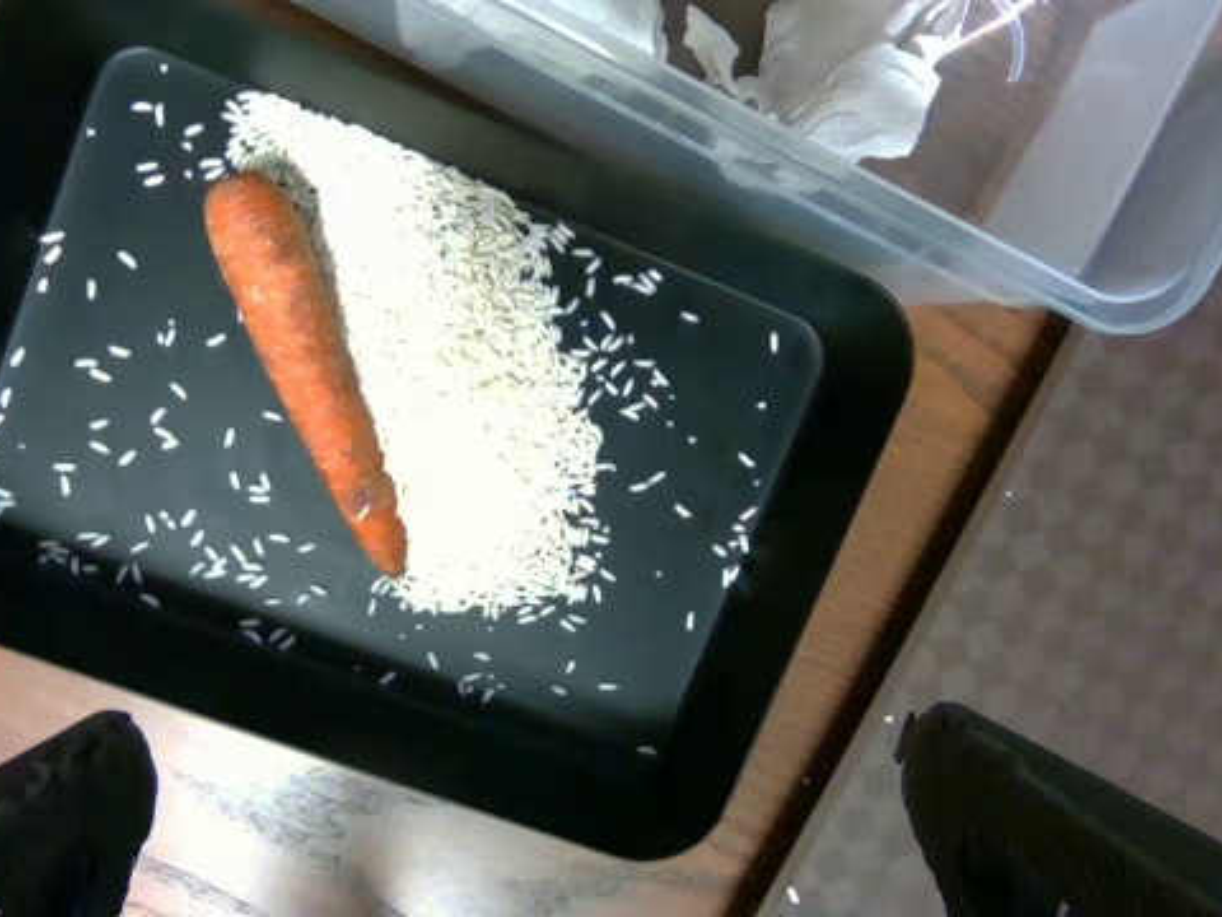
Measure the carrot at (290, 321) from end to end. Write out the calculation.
Real span ≈ 12.7 cm
Opposite edges: (237, 179), (385, 573)
Span in pixels = √((385 - 237)² + (573 - 179)²) = 421 px
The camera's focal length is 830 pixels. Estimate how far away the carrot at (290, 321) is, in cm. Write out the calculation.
Distance from the camera = focal length × real span / span in pixels = 830 × 12.7 / 421 = 25.0 cm
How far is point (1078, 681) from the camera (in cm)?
29.6
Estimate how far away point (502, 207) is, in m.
0.265
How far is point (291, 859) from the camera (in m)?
0.289
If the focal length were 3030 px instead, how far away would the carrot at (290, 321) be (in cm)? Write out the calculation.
Distance from the camera = focal length × real span / span in pixels = 3030 × 12.7 / 421 = 91.4 cm
